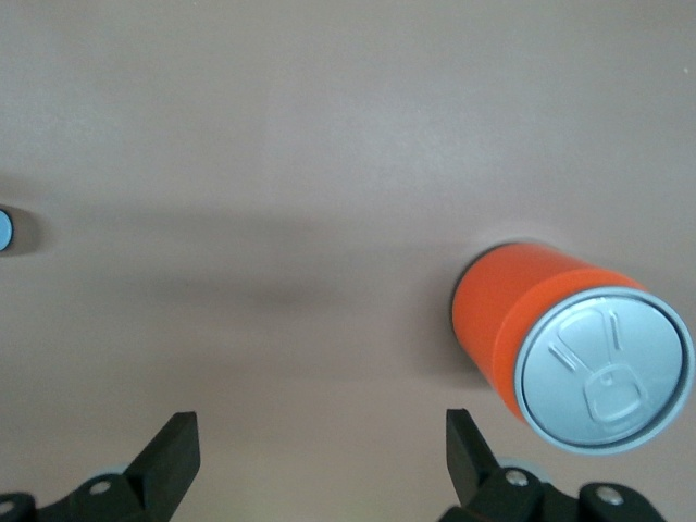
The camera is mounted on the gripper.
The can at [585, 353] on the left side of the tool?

no

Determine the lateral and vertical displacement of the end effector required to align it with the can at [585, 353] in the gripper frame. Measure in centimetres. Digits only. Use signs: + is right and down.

23, 5

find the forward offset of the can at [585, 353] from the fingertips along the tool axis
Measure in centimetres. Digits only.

21

